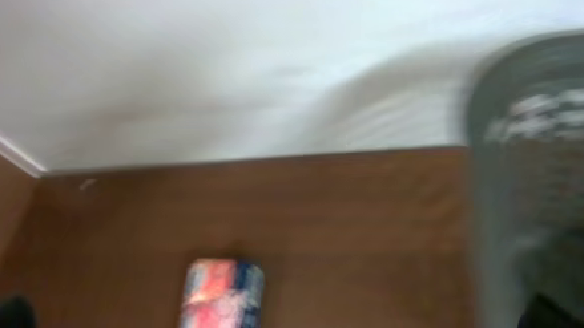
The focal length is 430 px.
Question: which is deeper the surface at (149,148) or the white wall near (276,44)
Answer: The surface at (149,148)

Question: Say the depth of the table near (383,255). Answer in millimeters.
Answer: Approximately 521 millimeters

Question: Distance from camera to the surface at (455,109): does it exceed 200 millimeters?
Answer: Yes

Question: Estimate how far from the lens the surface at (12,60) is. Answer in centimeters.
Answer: Approximately 51.9 centimeters

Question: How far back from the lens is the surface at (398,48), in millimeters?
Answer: Approximately 441 millimeters

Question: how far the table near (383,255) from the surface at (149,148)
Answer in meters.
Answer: Approximately 0.376 meters

